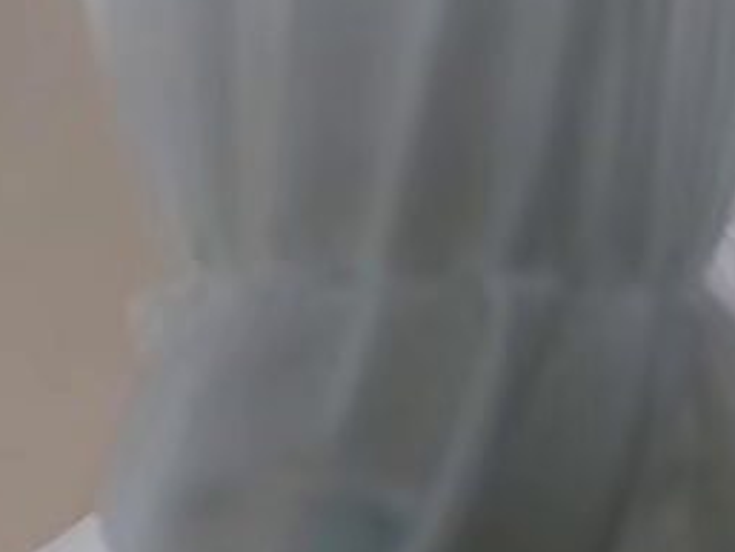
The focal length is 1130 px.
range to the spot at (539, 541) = 2.8 in
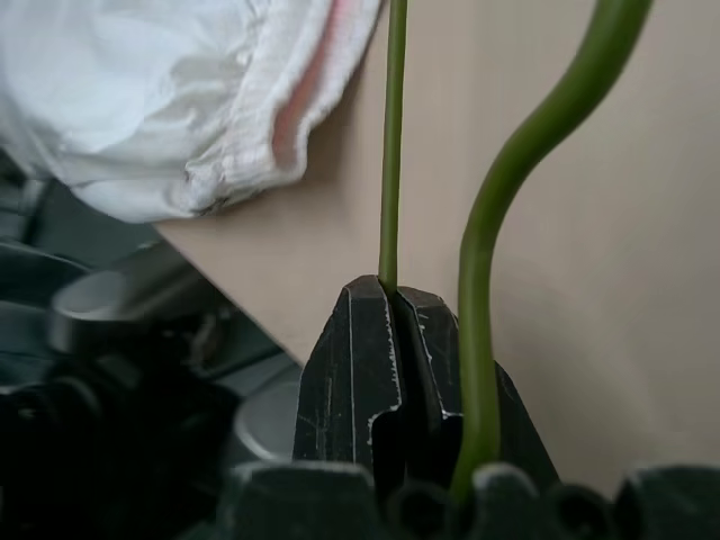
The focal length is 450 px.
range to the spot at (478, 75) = 5.6 in
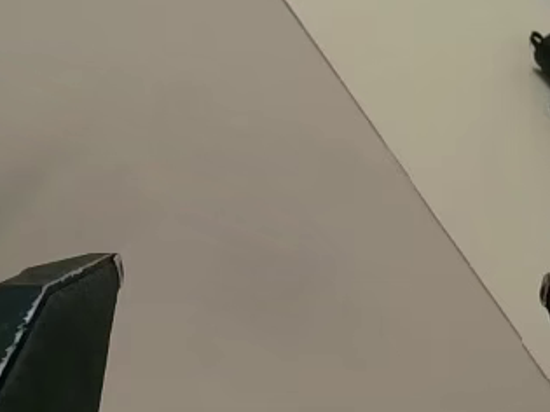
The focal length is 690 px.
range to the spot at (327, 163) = 17.5 in
